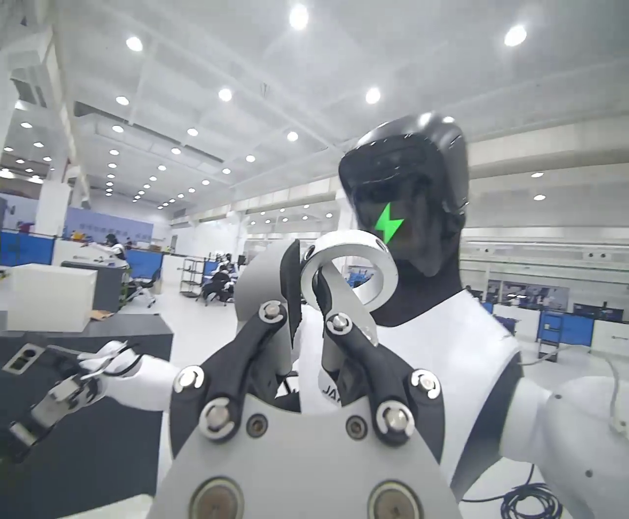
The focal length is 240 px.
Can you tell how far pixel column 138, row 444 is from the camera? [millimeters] Depth: 977 millimeters.
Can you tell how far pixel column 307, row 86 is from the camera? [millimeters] Depth: 4203 millimeters.
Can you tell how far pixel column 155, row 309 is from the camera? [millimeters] Depth: 4103 millimeters.
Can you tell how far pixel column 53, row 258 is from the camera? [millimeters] Depth: 3891 millimeters.
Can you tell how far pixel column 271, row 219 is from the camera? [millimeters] Depth: 7861 millimeters.
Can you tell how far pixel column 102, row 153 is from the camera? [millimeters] Depth: 6537 millimeters.
